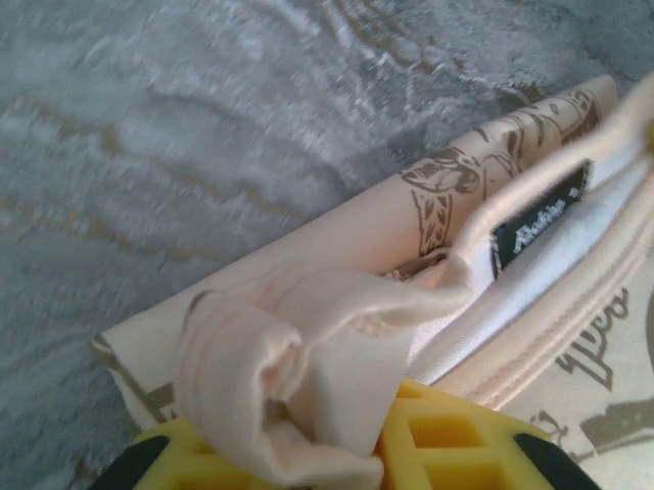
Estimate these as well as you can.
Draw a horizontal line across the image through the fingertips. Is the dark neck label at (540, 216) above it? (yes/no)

Yes.

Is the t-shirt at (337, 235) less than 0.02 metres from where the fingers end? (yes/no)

No.

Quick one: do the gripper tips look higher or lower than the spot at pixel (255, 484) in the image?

Higher.

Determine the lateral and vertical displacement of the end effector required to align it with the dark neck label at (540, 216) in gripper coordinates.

Right 0.056 metres, then up 0.031 metres.

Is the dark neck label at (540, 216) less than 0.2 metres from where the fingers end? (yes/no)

Yes.

